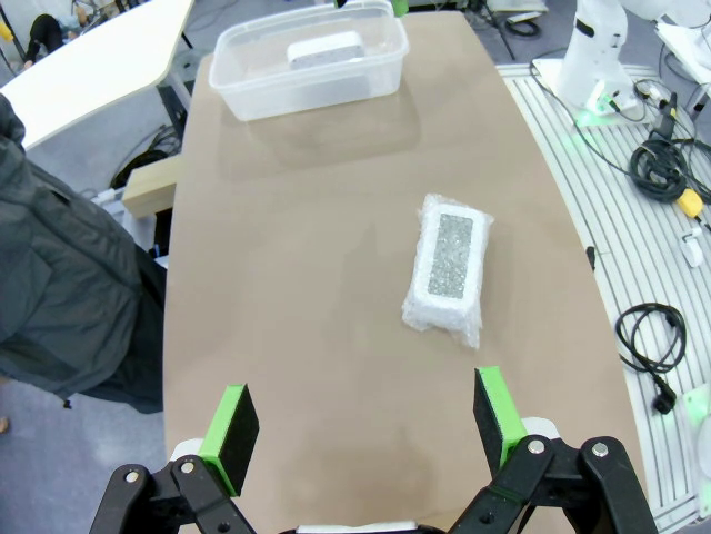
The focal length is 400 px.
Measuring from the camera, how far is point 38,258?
0.436 m

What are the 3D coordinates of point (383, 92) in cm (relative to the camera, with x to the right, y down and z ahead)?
(4.2, -30.9, 64.6)

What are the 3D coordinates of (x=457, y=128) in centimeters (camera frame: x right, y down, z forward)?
(15.8, -23.4, 61.2)

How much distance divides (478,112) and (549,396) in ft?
1.506

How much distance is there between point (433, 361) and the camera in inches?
18.43

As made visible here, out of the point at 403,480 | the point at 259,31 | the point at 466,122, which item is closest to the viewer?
the point at 403,480

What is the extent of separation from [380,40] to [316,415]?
0.683 m

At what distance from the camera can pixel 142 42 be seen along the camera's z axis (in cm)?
87.6

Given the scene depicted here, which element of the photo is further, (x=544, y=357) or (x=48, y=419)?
(x=48, y=419)

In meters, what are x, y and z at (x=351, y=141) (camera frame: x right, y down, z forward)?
(-0.012, -0.209, 0.620)

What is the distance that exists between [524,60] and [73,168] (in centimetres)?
279.8

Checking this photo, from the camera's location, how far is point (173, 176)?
1.532 meters

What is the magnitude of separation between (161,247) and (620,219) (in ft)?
5.310

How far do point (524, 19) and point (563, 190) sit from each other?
7.078 ft

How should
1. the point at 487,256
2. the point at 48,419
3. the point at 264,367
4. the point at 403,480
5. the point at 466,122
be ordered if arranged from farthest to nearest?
the point at 48,419, the point at 466,122, the point at 487,256, the point at 264,367, the point at 403,480

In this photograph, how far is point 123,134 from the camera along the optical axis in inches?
81.71

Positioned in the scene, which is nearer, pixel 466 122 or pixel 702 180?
pixel 466 122

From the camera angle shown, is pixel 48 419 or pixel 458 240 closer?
pixel 458 240

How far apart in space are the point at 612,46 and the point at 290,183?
2.281 feet

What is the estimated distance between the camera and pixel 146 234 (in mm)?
1625

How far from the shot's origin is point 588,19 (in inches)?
23.37

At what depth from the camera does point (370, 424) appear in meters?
0.445

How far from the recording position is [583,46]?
0.650 metres
